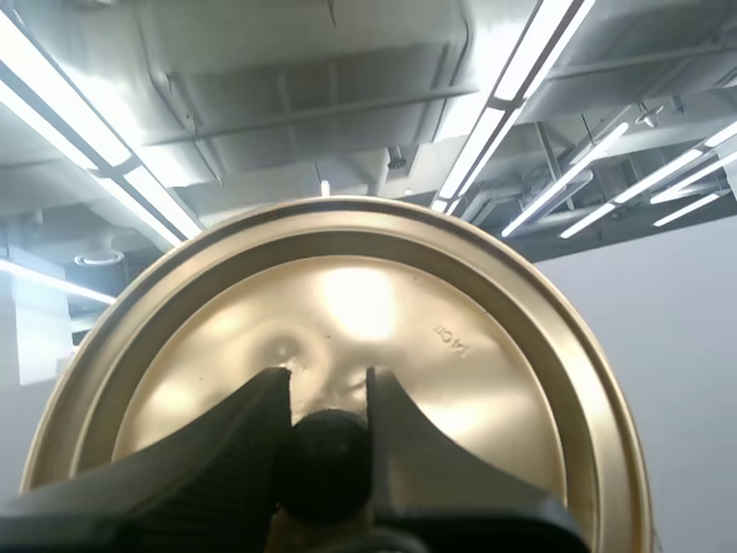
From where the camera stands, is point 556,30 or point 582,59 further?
point 582,59

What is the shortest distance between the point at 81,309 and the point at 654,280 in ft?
17.79

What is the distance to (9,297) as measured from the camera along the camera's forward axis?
12.351 feet

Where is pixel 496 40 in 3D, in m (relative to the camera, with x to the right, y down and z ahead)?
(0.549, -1.071, 2.031)

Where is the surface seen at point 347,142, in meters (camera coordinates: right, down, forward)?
(-0.174, -0.783, 2.638)

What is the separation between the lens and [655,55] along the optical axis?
8.091 ft

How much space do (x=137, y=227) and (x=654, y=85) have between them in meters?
3.68

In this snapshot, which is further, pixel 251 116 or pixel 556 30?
pixel 251 116

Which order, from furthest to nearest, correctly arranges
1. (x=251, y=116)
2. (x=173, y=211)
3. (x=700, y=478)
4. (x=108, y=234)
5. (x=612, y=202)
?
(x=612, y=202) > (x=108, y=234) > (x=173, y=211) > (x=251, y=116) > (x=700, y=478)

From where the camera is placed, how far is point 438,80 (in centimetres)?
221.1

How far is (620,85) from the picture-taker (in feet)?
8.76

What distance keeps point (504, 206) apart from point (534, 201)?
475 millimetres

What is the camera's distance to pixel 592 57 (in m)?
2.33

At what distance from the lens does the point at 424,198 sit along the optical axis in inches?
195.62

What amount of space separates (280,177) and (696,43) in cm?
299.3

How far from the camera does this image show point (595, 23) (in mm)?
2080

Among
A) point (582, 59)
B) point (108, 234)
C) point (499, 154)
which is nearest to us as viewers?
point (582, 59)

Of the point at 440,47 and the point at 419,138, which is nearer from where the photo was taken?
the point at 440,47

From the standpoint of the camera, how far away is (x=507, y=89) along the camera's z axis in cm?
213.8

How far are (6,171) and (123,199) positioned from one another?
0.49 metres

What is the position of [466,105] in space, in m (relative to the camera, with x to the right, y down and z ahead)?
(0.505, -0.952, 2.502)

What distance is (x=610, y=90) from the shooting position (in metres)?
2.71

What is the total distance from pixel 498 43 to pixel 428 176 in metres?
2.45
